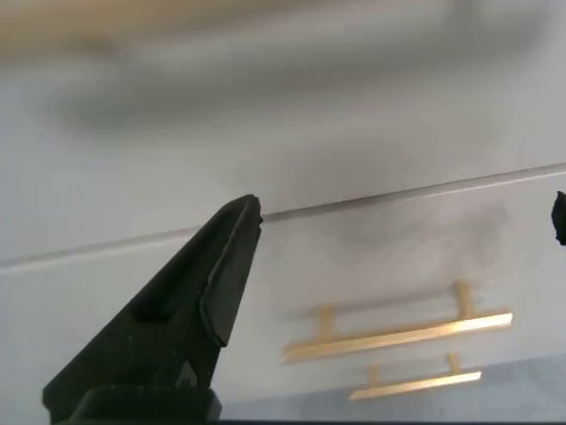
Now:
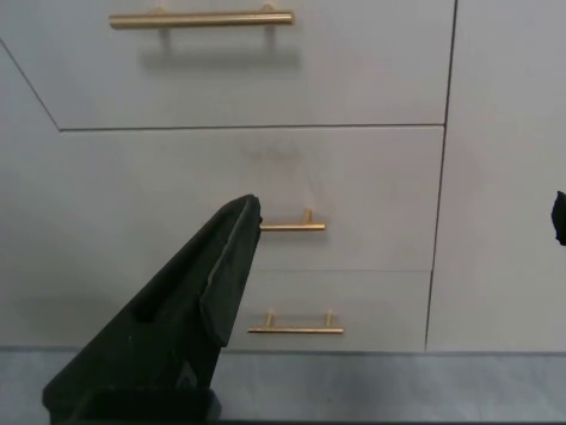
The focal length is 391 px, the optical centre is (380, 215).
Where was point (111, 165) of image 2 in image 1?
hidden
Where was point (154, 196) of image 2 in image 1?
hidden
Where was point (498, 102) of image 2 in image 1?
out of view
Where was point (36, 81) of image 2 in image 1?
out of view
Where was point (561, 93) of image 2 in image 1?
out of view
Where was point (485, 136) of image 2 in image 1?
out of view
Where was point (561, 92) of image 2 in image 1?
out of view
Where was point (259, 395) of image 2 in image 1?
out of view
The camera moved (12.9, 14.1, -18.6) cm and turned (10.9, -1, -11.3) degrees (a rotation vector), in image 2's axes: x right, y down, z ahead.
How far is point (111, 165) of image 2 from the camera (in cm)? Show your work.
Match in image 1: hidden, so can't triangulate
Depth ~ 43.6 cm
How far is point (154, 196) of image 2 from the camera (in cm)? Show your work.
Match in image 1: hidden, so can't triangulate
Depth ~ 47.0 cm
